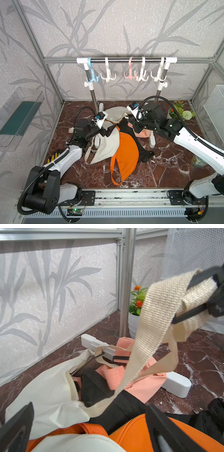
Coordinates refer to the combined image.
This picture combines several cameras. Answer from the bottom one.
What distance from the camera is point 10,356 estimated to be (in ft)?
1.293

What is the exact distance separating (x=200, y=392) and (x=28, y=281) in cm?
61.1

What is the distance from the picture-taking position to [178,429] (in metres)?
0.076

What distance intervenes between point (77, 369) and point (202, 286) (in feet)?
1.077

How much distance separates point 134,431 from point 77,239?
0.633 meters

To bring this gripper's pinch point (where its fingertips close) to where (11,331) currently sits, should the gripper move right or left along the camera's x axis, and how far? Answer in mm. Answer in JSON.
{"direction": "left", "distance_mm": 331}

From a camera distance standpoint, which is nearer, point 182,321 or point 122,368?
point 182,321

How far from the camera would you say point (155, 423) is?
0.285 feet

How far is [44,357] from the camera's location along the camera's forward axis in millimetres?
481

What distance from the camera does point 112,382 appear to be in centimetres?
25.1

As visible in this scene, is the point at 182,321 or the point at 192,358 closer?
the point at 182,321

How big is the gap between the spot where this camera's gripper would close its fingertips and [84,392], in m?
0.183

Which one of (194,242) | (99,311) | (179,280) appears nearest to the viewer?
(179,280)

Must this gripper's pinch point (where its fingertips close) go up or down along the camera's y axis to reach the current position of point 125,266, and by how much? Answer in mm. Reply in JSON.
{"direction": "up", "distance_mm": 214}

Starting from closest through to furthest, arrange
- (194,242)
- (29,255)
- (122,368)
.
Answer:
(122,368)
(29,255)
(194,242)

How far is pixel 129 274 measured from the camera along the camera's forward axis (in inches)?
12.42

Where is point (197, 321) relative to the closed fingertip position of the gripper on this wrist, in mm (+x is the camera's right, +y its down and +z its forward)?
(84, -64, 20)

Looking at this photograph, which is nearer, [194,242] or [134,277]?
[194,242]

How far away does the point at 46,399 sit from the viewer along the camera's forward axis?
25.3 cm

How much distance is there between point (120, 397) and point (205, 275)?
0.243m

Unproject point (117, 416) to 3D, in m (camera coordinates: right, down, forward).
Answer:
(0.009, 0.147, 0.264)

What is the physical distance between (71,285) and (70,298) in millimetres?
54

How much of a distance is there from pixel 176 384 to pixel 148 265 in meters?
0.601

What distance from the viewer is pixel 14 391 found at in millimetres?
349

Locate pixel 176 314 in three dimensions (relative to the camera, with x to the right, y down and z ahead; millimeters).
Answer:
(49, -18, 109)

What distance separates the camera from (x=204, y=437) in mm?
252

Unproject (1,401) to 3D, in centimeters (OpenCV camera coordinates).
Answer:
(-32.9, 17.2, 32.0)
